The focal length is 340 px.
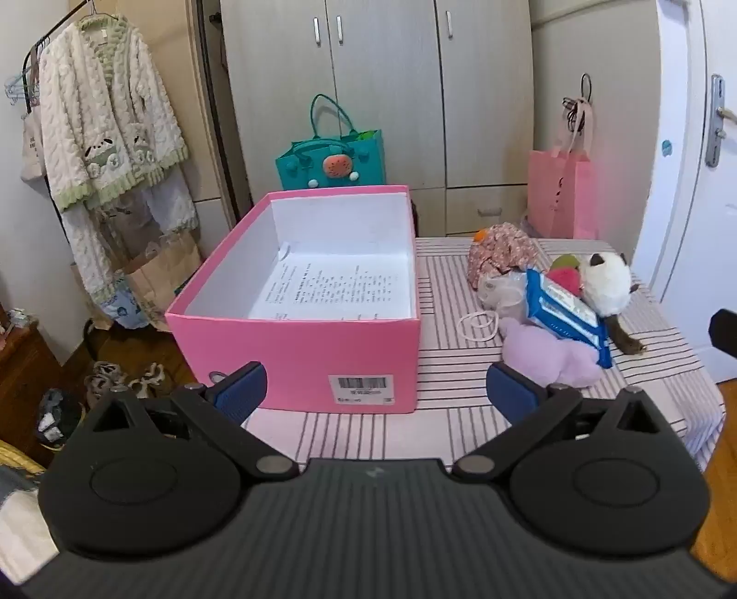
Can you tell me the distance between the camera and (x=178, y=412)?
0.08m

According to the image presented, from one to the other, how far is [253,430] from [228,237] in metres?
0.21

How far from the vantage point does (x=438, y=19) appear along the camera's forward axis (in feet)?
2.83

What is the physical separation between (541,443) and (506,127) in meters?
1.26

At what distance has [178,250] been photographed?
1163 millimetres

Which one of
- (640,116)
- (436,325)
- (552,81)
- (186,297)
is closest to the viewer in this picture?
(186,297)

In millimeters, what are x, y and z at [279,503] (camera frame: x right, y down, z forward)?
(-16, 37, 48)

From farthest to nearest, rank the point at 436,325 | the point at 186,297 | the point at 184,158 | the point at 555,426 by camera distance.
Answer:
the point at 184,158 → the point at 436,325 → the point at 186,297 → the point at 555,426

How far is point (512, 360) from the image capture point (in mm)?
303

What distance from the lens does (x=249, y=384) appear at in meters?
0.12

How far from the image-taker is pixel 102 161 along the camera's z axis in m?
0.76

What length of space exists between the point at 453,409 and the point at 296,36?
1133 millimetres

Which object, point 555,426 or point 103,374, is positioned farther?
point 103,374

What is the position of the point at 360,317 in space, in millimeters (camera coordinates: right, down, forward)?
(-14, 38, 401)

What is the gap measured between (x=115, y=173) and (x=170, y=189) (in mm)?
337

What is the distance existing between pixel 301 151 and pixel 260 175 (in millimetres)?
286

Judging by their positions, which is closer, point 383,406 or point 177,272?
point 383,406

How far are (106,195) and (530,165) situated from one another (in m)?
1.35

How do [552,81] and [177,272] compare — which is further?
[177,272]

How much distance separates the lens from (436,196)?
1220 millimetres

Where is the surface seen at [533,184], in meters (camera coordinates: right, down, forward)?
(0.520, -0.325, 0.994)

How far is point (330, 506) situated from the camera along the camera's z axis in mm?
49

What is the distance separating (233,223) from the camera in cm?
137.0
